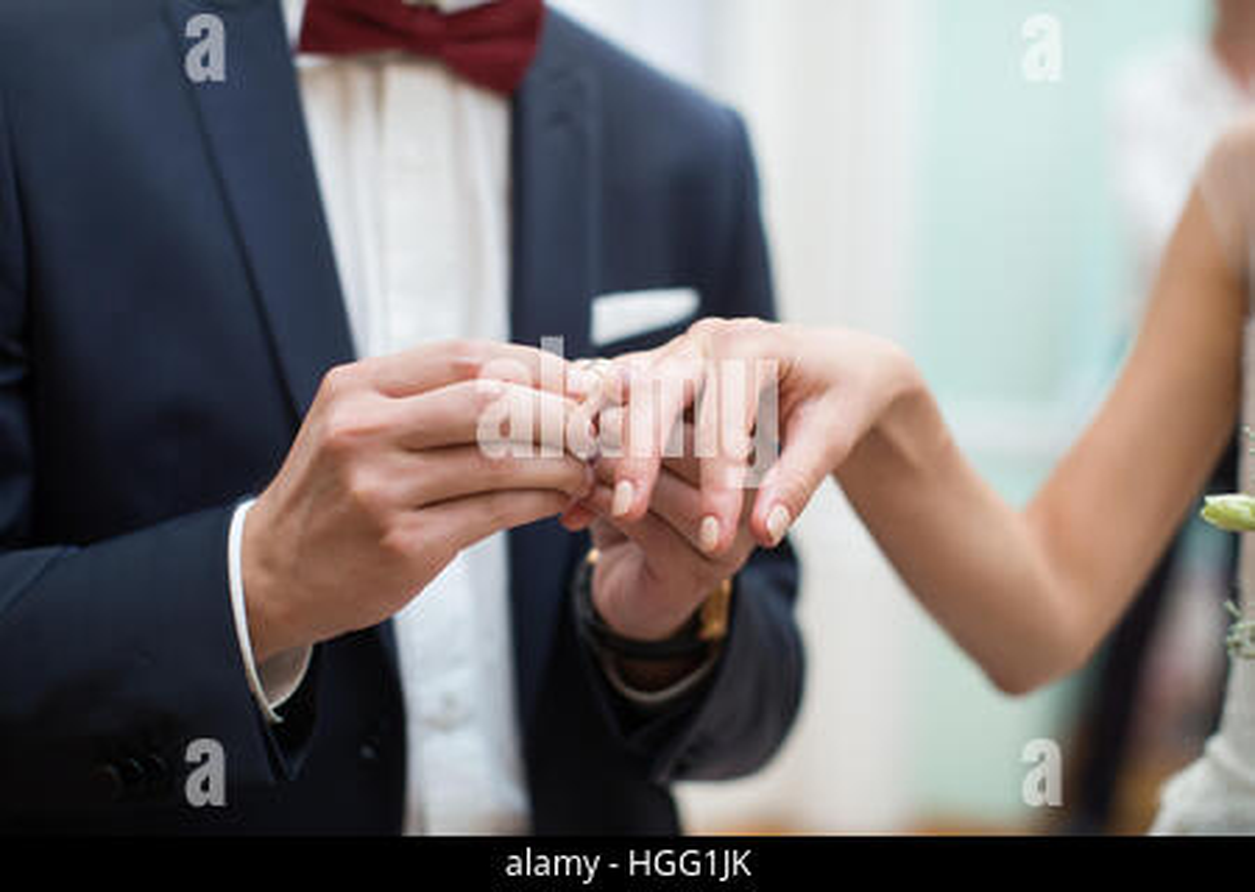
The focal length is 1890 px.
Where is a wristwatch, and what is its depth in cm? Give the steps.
Location: (651, 650)
Opposite edges: (575, 611), (726, 634)
Span in the image = sqrt((726 - 575)**2 + (634 - 611)**2) = 153 px
True span ~ 7.4 cm
Distance = focal length * true span / span in the image = 1890 * 7.4 / 153 = 91.4 cm
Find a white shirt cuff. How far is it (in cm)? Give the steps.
Location: (277, 667)
Opposite edges: (235, 511), (280, 723)
Span in the image = sqrt((280 - 235)**2 + (723 - 511)**2) = 217 px
True span ~ 9.4 cm
Distance = focal length * true span / span in the image = 1890 * 9.4 / 217 = 81.9 cm
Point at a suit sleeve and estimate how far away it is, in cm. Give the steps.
Location: (762, 586)
Opposite edges: (723, 776), (740, 124)
Span in the image = sqrt((740 - 723)**2 + (776 - 124)**2) = 652 px
True span ~ 32.8 cm
Distance = focal length * true span / span in the image = 1890 * 32.8 / 652 = 95.1 cm
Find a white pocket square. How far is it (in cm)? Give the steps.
Location: (640, 313)
Opposite edges: (592, 324), (698, 299)
Span in the image = sqrt((698 - 592)**2 + (324 - 299)**2) = 109 px
True span ~ 5.3 cm
Distance = focal length * true span / span in the image = 1890 * 5.3 / 109 = 91.9 cm
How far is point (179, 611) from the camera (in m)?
0.79
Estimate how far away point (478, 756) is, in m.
0.93
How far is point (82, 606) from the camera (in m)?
0.80
